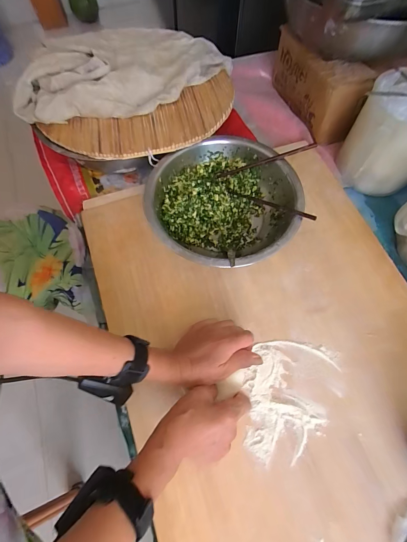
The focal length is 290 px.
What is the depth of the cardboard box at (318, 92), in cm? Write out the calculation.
Opposite edges: (273, 64), (361, 108)
True span ~ 22.1 cm
Span in pixels = sqrt((361 - 273)**2 + (108 - 64)**2) = 98 px
Depth = focal length * true span / span in pixels = 290 * 22.1 / 98 = 65.4 cm
